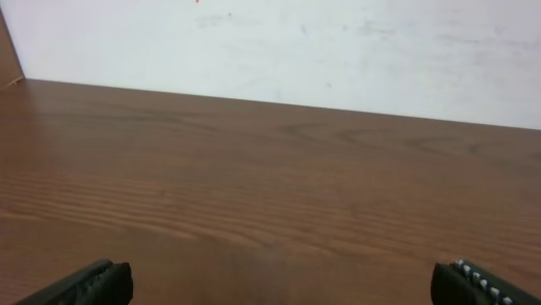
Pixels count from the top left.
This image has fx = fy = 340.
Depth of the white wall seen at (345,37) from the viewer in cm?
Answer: 54.8 cm
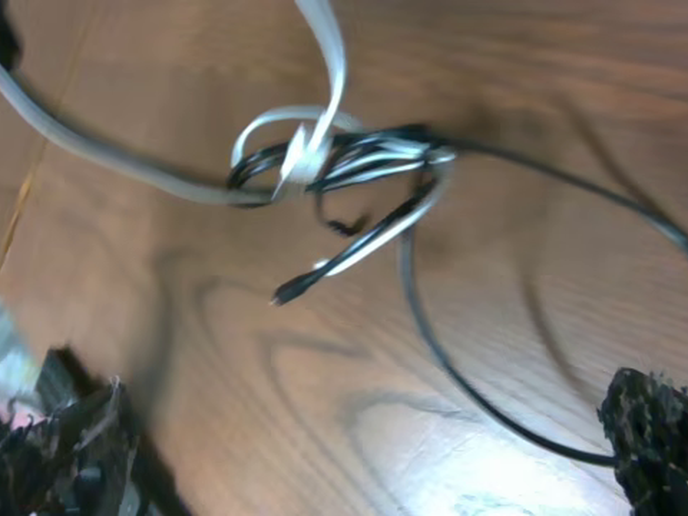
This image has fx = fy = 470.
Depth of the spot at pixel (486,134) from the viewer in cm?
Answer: 28.8 cm
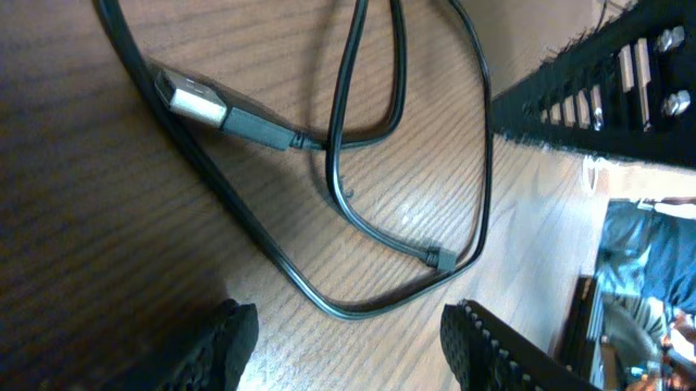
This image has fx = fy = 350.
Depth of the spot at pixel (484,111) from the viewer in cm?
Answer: 23.5 cm
